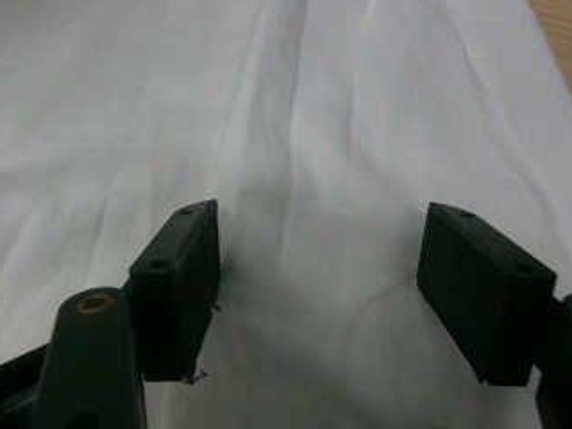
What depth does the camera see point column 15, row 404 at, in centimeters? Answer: 6 cm
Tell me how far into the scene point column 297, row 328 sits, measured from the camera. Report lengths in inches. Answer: 4 in
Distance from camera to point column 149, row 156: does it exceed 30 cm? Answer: no
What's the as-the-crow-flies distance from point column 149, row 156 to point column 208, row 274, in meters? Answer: 0.07 m
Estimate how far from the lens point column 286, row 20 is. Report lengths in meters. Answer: 0.17 m
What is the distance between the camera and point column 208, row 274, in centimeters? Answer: 9 cm
